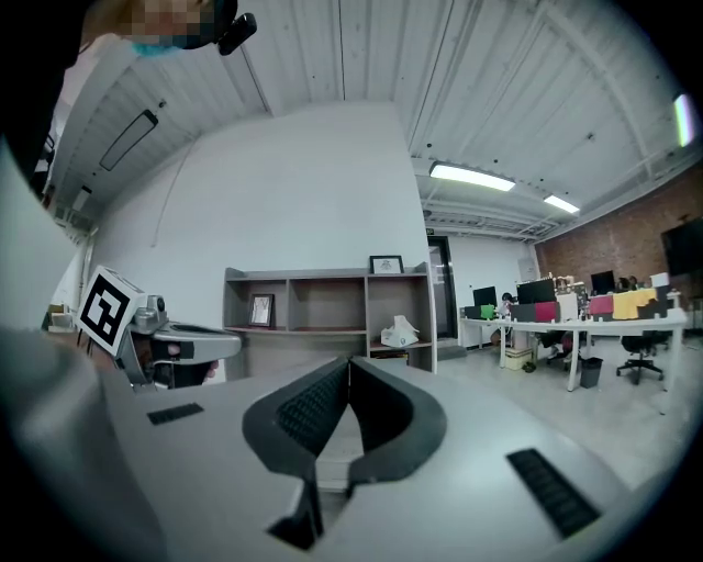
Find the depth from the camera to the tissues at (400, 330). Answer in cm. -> Roughly 58.4 cm.
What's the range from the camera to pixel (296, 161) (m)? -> Roughly 0.893 m.
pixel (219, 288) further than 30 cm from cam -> Yes.
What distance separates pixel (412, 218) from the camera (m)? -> Roughly 0.809 m.
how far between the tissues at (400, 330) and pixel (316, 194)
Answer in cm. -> Roughly 79.5 cm.
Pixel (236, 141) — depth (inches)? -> Roughly 38.3 in.
